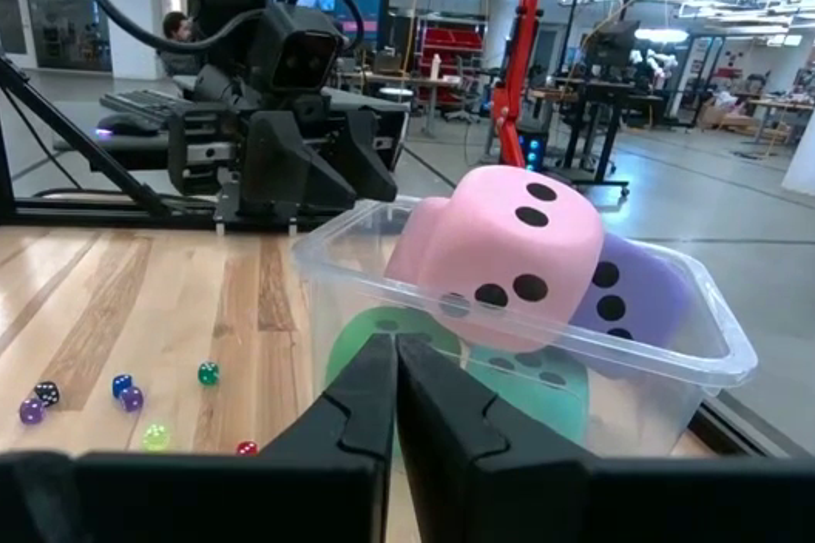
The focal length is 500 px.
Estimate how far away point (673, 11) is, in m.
4.90
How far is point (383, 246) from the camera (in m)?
0.43
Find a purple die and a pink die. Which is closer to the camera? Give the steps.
Purple die: pixel (635, 301), depth ≈ 31.3 cm
Pink die: pixel (502, 249), depth ≈ 24.9 cm
Compare the depths: 24.9 < 31.3
Closer to the camera: pink die
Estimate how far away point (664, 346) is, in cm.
31.2
